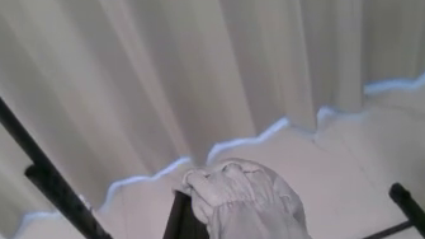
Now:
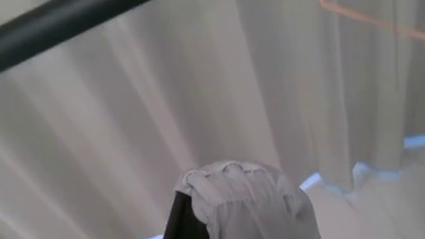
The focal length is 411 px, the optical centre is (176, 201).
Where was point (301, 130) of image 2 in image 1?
[265, 66]
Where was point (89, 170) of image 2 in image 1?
[65, 100]
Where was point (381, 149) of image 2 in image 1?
[342, 89]
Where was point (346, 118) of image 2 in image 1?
[306, 51]
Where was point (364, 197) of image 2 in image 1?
[327, 137]
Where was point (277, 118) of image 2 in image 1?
[242, 51]
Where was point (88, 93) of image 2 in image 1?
[62, 13]
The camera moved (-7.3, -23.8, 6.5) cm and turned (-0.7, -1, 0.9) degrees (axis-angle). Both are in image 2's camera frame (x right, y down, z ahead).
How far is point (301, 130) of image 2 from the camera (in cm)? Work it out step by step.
Same point in image 1: (265, 66)
Lens distortion: small
With the camera's turn undone = (265, 66) rotated by (0.7, 1, -0.9) degrees = (271, 58)
Parallax in y = 58 − 130 = -72 px
Pixels from centre = 58 − 201 = -143 px
Depth = (focal length × move down − pixels from centre × move ahead) / parallax = (411 × (-23.8) − (-143) × 6.5) / (-72) = (-9781.8 − (-929.5)) / (-72) = -8852.3 / (-72) = 122.9 cm
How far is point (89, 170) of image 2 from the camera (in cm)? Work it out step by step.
Same point in image 1: (65, 100)
Lens distortion: small
With the camera's turn undone = (65, 100) rotated by (0.7, 1, -0.9) degrees = (71, 97)
Parallax in y = 97 − 170 = -73 px
Pixels from centre = 97 − 201 = -104 px
Depth = (focal length × move down − pixels from centre × move ahead) / parallax = (411 × (-23.8) − (-104) × 6.5) / (-73) = (-9781.8 − (-676)) / (-73) = -9105.8 / (-73) = 124.7 cm
